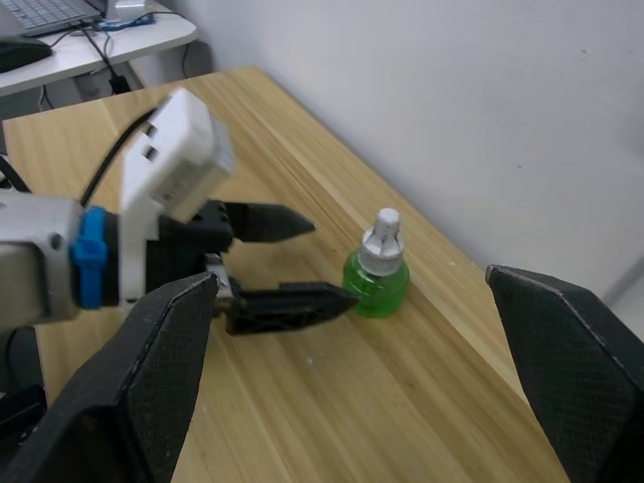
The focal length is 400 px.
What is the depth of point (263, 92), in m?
0.471
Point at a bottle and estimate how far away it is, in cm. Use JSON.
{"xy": [376, 271], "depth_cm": 24.3}
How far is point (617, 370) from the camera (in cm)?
6.0
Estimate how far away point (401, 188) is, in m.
0.384
